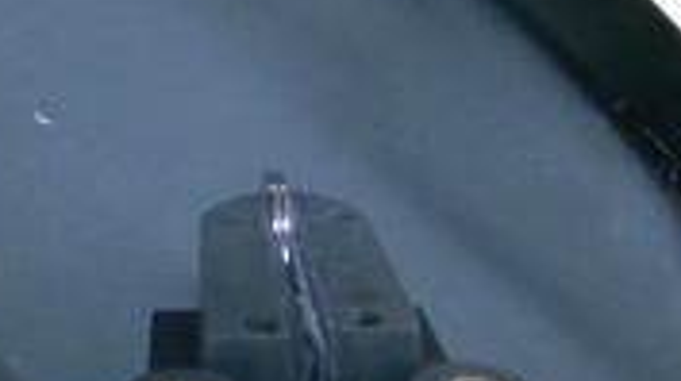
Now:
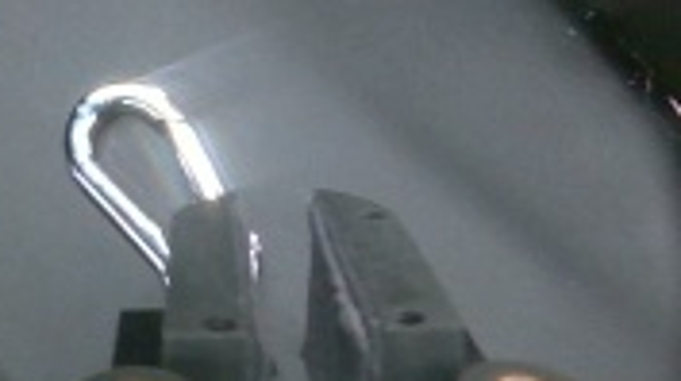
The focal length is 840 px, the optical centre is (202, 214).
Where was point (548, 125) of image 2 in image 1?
[579, 210]
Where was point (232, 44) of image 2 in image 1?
[284, 132]
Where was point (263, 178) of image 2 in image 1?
hidden
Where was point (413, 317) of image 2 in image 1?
on the gripper
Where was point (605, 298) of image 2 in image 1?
[635, 374]
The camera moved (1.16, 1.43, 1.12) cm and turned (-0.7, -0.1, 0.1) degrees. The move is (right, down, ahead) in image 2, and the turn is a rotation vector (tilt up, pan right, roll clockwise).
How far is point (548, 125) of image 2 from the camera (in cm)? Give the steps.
Match in image 1: (579, 210)
Lens distortion: small
With the camera's turn undone = (579, 210) rotated by (0.7, 0.1, -0.1) degrees = (581, 199)
Disparity in y = 199 - 125 = 74 px
Pixels from centre = 199 - 214 = -15 px
Depth = (focal length * move down - pixels from centre * move ahead) / disparity = (840 * 1.43 - (-15) * 1.12) / 74 = (1201.2 - (-16.8)) / 74 = 1218 / 74 = 16.5 cm
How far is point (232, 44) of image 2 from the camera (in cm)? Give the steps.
Match in image 1: (284, 132)
Lens distortion: small
With the camera's turn undone = (284, 132) rotated by (0.7, 0.1, -0.1) degrees = (285, 121)
Disparity in y = 121 - 44 = 77 px
Pixels from centre = 121 - 214 = -93 px
Depth = (focal length * move down - pixels from centre * move ahead) / disparity = (840 * 1.43 - (-93) * 1.12) / 77 = (1201.2 - (-104.16)) / 77 = 1305.36 / 77 = 17.0 cm
